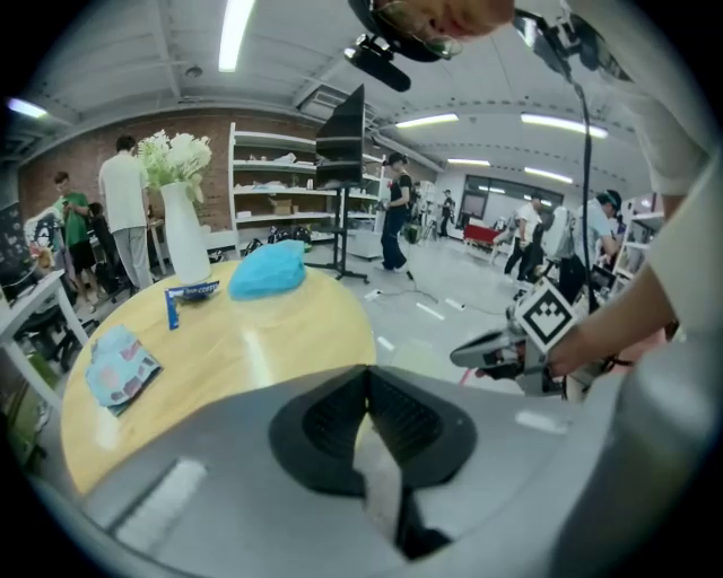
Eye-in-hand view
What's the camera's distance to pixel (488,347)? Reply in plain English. The camera is 0.21 meters from pixel (488,347).
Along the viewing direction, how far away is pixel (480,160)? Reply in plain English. Around 3.55 meters.
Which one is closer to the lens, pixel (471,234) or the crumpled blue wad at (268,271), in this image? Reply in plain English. The crumpled blue wad at (268,271) is nearer.
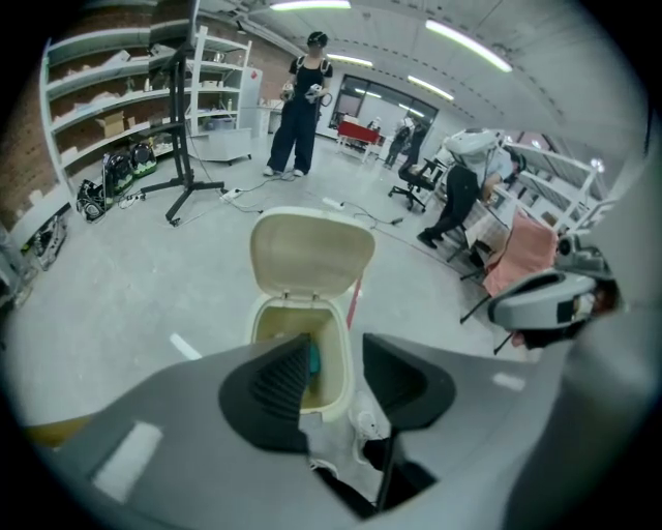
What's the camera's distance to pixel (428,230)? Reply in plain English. The camera is 1.51 meters from pixel (428,230).
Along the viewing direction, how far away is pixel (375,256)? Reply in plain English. Around 1.17 meters.
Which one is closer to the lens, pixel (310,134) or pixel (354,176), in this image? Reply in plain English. Pixel (310,134) is nearer.
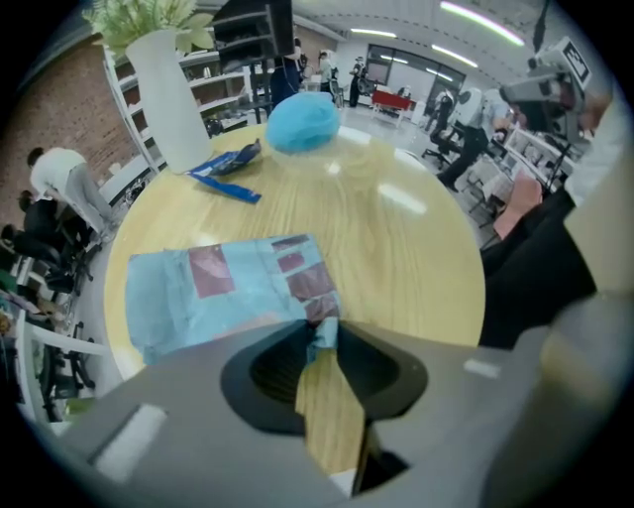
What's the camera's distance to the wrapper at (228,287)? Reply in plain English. The camera is 0.12 meters from the wrapper at (228,287).
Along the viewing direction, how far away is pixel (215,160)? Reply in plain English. Around 0.19 meters.
